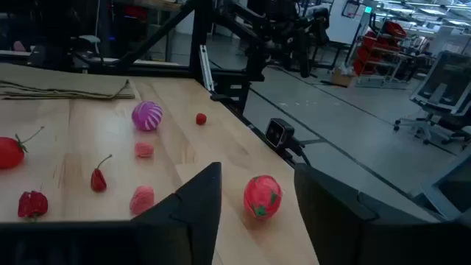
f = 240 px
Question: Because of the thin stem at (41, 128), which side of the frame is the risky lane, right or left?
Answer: left

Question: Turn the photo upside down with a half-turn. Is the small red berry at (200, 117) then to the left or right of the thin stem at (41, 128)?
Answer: left

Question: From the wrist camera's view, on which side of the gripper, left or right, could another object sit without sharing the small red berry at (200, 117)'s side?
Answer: right

